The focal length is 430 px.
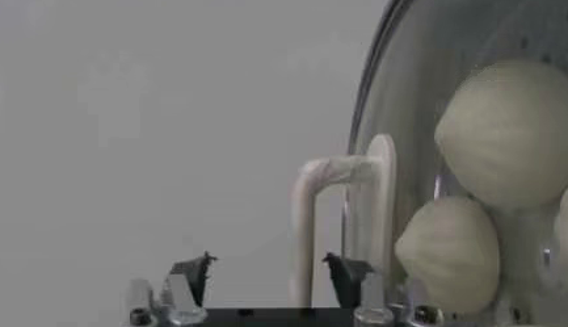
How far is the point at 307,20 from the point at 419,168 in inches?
12.91

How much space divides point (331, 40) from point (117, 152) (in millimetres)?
316

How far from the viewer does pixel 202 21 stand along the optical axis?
1.868 ft

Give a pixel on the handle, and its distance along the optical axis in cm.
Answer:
(331, 204), 56.4 cm

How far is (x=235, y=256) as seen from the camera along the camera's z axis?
0.536 meters

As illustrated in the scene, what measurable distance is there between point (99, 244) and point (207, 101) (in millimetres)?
223

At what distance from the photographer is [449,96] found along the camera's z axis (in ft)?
0.996

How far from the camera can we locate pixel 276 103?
1.863ft

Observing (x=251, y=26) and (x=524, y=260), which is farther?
(x=251, y=26)

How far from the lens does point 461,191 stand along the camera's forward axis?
31.6 centimetres

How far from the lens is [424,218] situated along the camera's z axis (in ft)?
0.993

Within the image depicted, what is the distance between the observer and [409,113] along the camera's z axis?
12.40 inches

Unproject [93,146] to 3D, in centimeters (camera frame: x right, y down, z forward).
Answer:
(-23.5, -2.1, 51.4)

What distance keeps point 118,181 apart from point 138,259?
9.8 cm

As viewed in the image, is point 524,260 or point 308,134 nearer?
point 524,260

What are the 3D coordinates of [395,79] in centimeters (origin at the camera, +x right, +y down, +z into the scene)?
(7.3, -5.5, 29.3)

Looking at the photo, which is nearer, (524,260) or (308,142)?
(524,260)

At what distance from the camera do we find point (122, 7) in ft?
1.826
